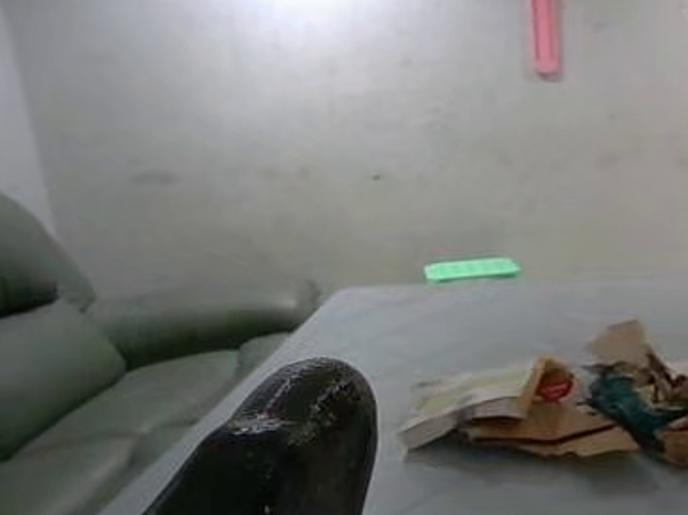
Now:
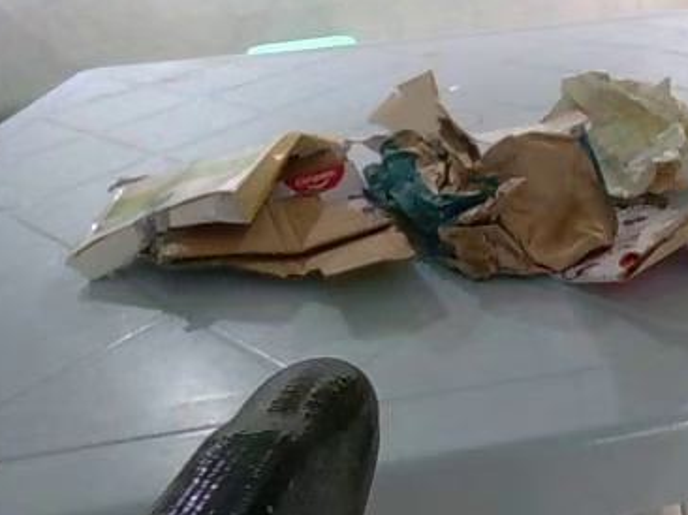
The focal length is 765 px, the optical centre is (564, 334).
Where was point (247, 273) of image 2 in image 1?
[517, 451]
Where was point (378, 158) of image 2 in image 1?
[598, 378]
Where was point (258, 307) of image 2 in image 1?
[531, 475]
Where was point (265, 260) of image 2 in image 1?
[531, 443]
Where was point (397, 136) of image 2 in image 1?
[616, 365]
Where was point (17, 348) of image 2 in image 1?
[383, 490]
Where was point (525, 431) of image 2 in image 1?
out of view
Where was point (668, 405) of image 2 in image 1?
out of view
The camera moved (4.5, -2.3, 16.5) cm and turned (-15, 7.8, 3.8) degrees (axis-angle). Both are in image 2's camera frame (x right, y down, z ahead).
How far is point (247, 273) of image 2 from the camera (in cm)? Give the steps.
Same point in image 1: (517, 451)
Lens distortion: small
Corrected for the turn = (517, 451) rotated by (15, -7.8, -3.8) degrees = (412, 256)
Shift in x = 412 - 247 = 165 px
Pixels from centre = 412 - 564 = -152 px
Depth = (focal length * move right - pixels from centre * move ahead) / shift = (765 * 4.5 - (-152) * 16.5) / 165 = (3442.5 - (-2508)) / 165 = 5950.5 / 165 = 36.1 cm
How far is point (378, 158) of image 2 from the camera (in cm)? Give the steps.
Same point in image 1: (598, 378)
Lens distortion: small
Corrected for the turn = (598, 378) rotated by (15, -7.8, -3.8) degrees = (489, 176)
Shift in x = 489 - 378 = 111 px
Pixels from centre = 489 - 564 = -75 px
Depth = (focal length * move right - pixels from centre * move ahead) / shift = (765 * 4.5 - (-75) * 16.5) / 111 = (3442.5 - (-1237.5)) / 111 = 4680 / 111 = 42.2 cm
